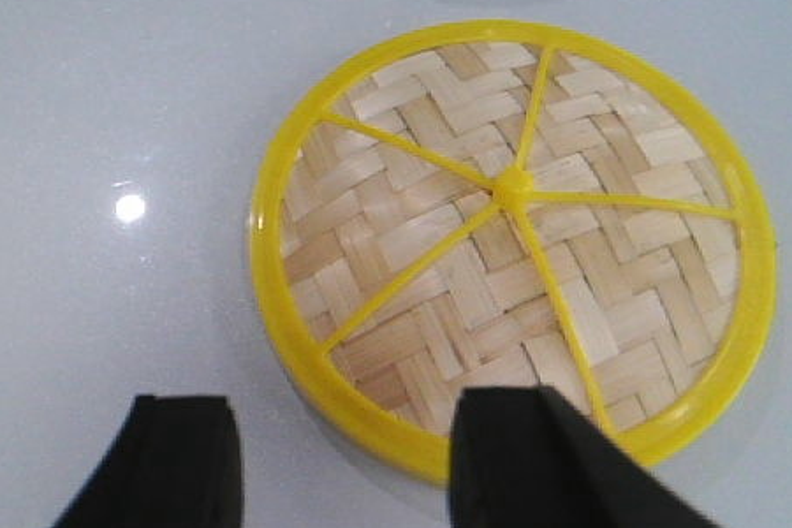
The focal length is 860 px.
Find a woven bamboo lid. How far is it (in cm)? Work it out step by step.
Position in the image: (498, 205)
Opposite edges: (254, 269), (770, 225)
Apparent span = √((770 − 254)² + (269 − 225)²) = 518 px
Actual span ≈ 21.9 cm
Depth = focal length × actual span ÷ apparent span = 860 × 21.9 ÷ 518 = 36.4 cm
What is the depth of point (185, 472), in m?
0.089
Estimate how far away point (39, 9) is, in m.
0.465
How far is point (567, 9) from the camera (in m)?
0.454
